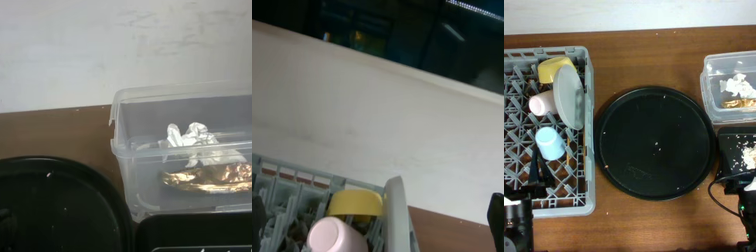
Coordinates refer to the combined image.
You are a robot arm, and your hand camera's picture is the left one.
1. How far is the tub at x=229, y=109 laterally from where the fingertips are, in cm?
15.7 cm right
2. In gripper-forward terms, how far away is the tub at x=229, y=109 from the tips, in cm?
~33.0 cm
